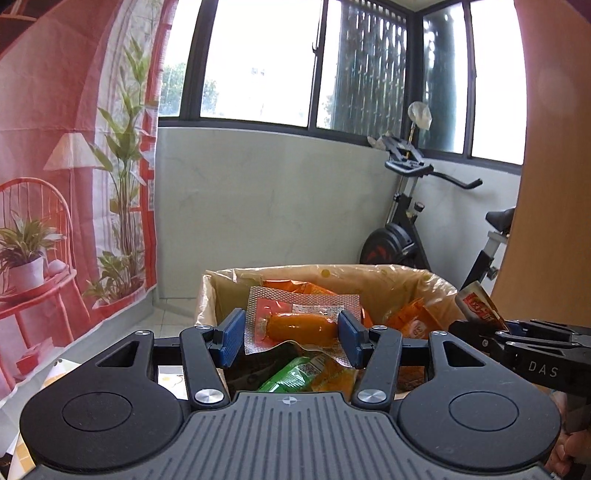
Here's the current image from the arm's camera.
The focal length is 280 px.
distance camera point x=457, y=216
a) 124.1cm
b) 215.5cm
a

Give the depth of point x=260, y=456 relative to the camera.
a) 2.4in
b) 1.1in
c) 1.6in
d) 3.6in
c

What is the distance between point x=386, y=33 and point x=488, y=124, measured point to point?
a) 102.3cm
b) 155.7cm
a

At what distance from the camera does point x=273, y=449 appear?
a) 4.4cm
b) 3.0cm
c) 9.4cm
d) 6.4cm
a

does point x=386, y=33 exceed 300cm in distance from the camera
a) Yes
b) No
b

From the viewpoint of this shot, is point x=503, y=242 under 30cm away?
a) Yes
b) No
b

